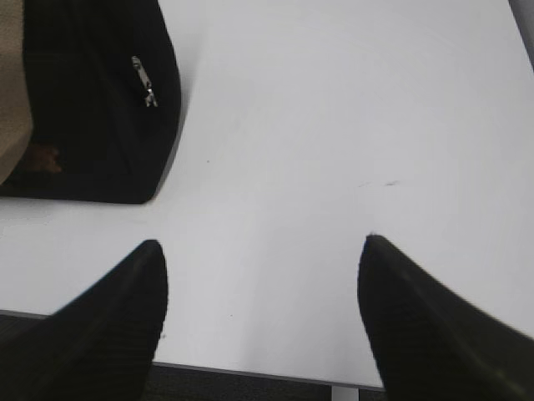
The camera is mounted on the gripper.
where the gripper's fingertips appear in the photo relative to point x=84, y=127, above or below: Below.
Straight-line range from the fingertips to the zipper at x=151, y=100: 26.2cm.
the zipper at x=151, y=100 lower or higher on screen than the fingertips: Higher.
